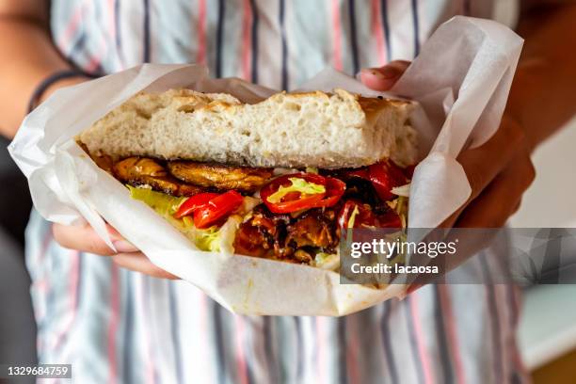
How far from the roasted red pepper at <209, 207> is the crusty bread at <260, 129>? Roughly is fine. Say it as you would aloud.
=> two inches
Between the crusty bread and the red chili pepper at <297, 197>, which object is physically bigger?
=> the crusty bread
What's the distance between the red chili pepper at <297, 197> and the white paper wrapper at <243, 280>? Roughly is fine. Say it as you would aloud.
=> two inches
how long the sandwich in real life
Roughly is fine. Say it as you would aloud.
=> six inches
